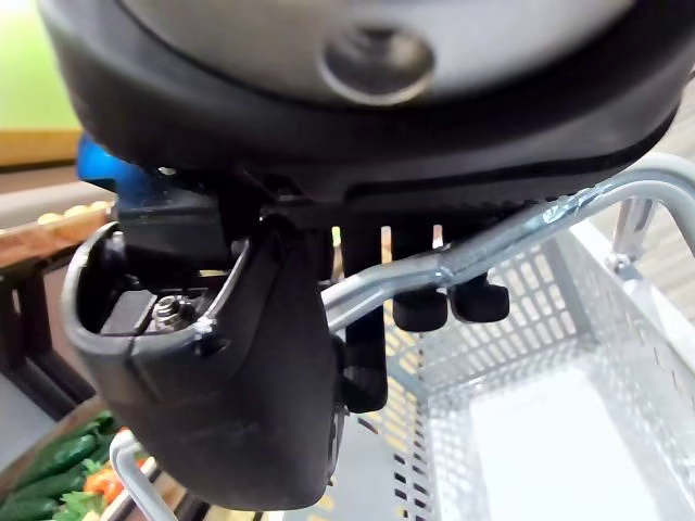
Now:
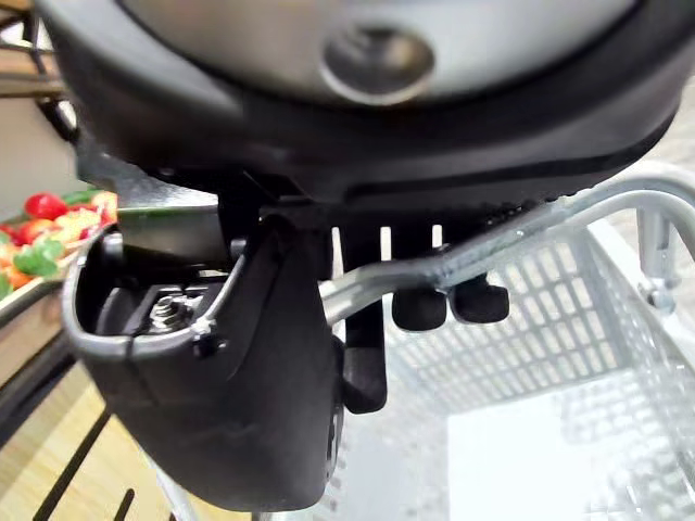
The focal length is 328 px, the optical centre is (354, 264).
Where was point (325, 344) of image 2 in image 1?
on the gripper
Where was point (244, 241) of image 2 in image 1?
on the gripper
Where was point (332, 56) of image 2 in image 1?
on the gripper
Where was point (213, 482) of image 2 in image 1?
on the gripper
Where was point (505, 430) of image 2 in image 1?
out of view
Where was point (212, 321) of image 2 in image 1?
on the gripper
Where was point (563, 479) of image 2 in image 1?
out of view
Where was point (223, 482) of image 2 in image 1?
on the gripper
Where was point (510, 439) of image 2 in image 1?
out of view
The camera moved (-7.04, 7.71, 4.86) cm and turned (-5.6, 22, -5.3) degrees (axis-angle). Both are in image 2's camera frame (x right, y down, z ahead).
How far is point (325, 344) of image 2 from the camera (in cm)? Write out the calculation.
Match in image 1: it moves with the camera, so can't triangulate
Estimated depth ≈ 8.6 cm
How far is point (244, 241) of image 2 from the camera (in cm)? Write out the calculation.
Match in image 1: it moves with the camera, so can't triangulate
Estimated depth ≈ 6.2 cm
